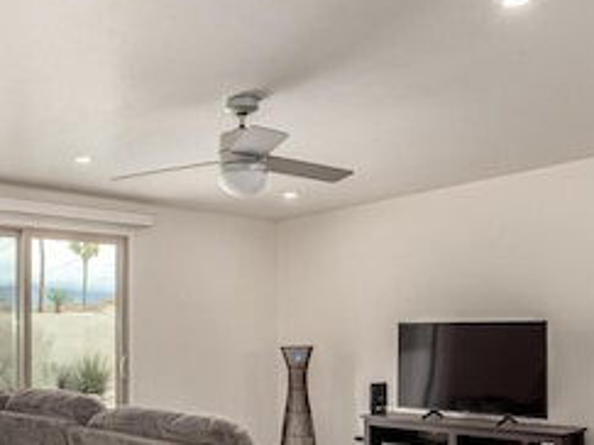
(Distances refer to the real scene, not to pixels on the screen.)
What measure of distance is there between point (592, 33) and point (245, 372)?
4663 millimetres

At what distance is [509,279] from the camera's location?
5876 mm

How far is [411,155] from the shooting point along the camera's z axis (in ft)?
16.9

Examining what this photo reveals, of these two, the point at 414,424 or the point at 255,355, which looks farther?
the point at 255,355

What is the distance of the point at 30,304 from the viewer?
212 inches

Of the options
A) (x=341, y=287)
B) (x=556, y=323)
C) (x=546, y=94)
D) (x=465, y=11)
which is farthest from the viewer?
(x=341, y=287)

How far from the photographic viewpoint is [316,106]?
13.0 feet

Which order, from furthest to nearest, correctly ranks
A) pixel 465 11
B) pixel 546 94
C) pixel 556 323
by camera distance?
pixel 556 323, pixel 546 94, pixel 465 11

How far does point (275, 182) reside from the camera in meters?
5.74

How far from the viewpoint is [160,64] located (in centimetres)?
324

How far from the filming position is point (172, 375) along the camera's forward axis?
6.36 m

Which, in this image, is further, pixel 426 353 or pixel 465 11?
pixel 426 353

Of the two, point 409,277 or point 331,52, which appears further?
point 409,277

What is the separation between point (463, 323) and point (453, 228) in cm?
82

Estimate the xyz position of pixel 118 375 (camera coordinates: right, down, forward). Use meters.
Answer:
(-1.49, 1.27, 5.93)

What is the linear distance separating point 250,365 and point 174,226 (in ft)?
5.19

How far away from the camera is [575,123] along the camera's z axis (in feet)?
15.1

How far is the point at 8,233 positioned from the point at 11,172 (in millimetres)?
566

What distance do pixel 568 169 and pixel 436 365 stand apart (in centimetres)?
167

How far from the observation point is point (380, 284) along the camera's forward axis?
6629 mm

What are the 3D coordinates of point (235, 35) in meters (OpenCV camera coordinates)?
(-0.26, -0.70, 2.99)

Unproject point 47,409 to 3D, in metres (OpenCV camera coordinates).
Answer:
(-1.02, 0.76, 2.85)

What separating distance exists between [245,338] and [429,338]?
1.88 meters
